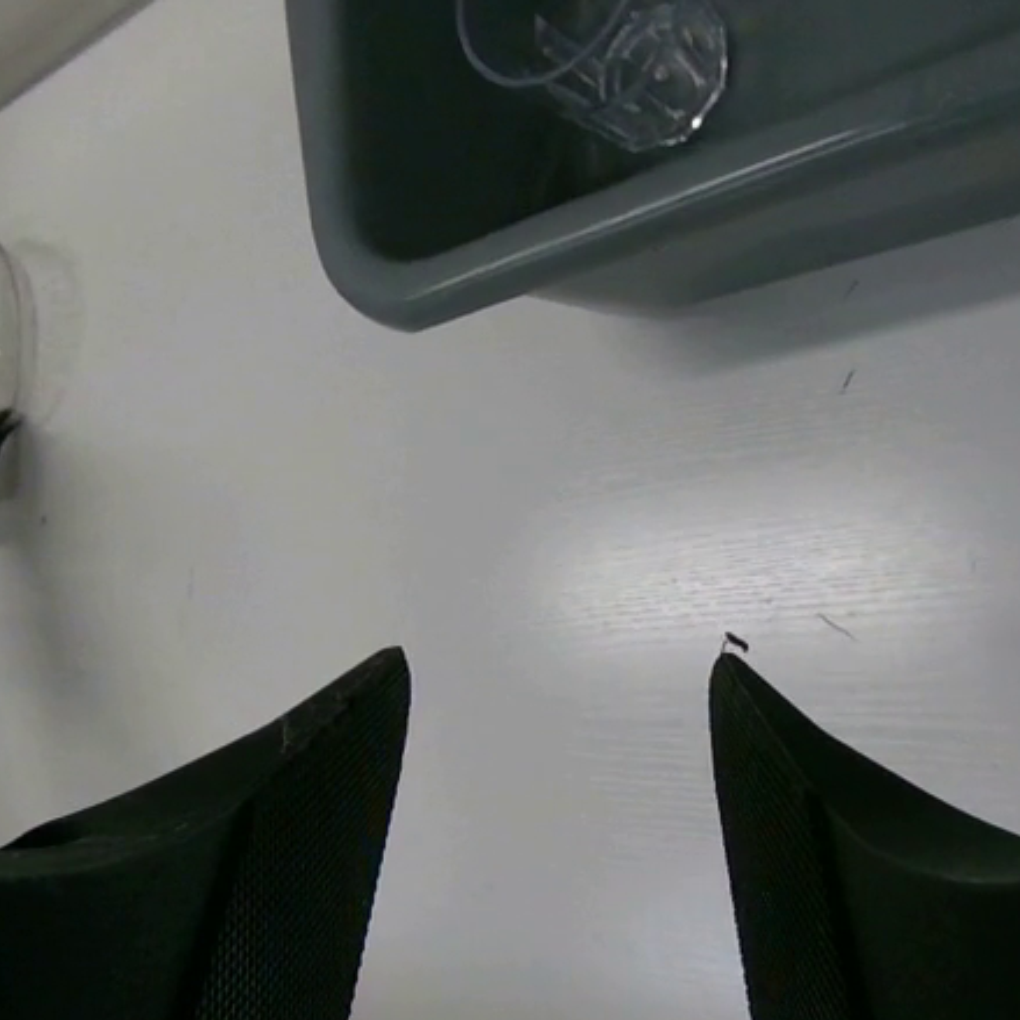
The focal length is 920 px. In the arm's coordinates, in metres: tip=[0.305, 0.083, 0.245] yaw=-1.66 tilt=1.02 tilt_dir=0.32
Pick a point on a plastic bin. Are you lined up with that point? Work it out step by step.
Plastic bin: at (758, 196)
Going straight down, the gripper lands at: (918, 617)
Gap right in the image ≈ -0.003 m
Gap up in the image ≈ 0.110 m
Image right, in the arm's axes = (cos(yaw), sin(yaw)) = (cos(-1.66), sin(-1.66)) = (-0.089, -0.996)
Image up, in the arm's axes = (-sin(yaw), cos(yaw)) = (0.996, -0.089)
Move = gap right * image right + gap up * image up = -0.003 * (-0.089, -0.996) + 0.110 * (0.996, -0.089) = (0.110, -0.007) m
Goal = tip + move = (0.305, 0.083) + (0.110, -0.007) = (0.415, 0.076) m
Distance to move = sqrt(0.110^2 + (-0.007)^2) = 0.110 m
Lined up (within 0.02 m)? 0.110 >= 0.02, so no
